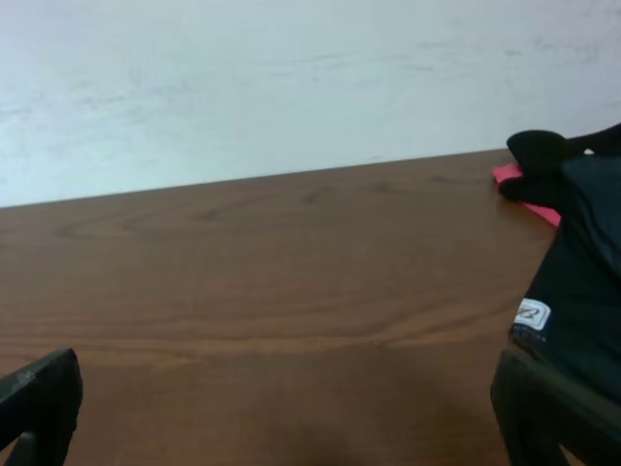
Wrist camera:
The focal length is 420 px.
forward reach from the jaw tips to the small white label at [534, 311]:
19.4 centimeters.
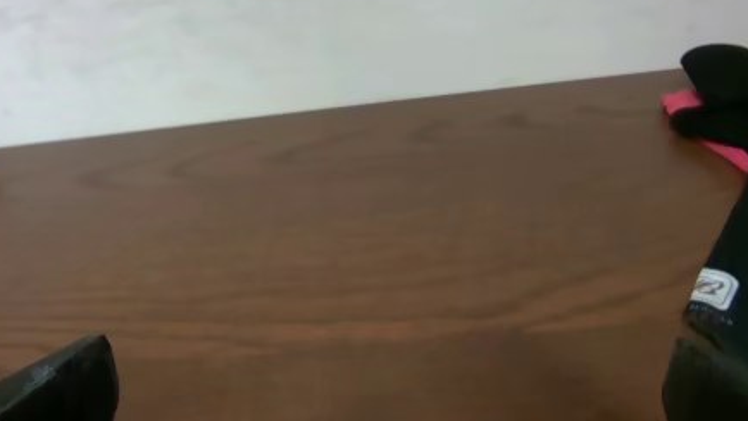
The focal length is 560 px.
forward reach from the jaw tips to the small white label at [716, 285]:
19.3 centimeters.
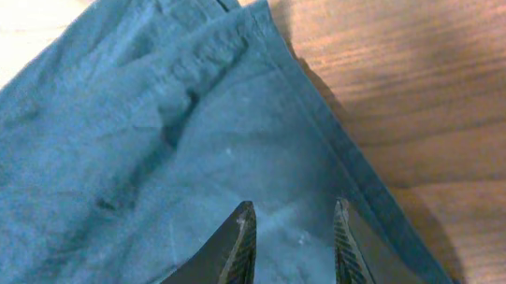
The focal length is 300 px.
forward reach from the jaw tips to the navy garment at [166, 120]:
12.4 centimeters.
